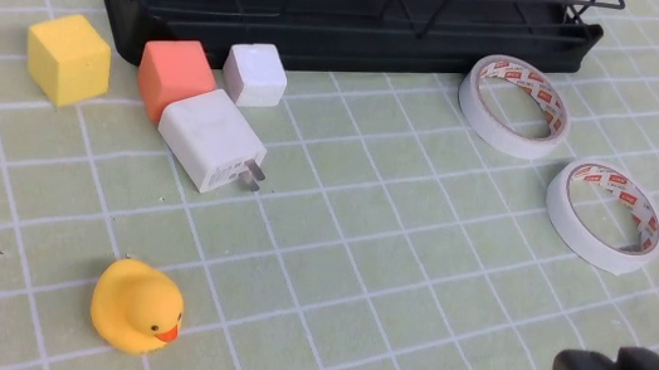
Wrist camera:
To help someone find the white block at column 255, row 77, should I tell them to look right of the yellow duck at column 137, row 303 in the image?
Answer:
yes
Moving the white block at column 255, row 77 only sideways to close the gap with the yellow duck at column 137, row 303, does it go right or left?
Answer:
left
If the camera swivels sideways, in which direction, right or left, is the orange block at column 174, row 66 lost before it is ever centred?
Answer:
right
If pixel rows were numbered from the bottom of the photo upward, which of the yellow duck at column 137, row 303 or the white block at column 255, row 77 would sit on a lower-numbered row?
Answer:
the yellow duck
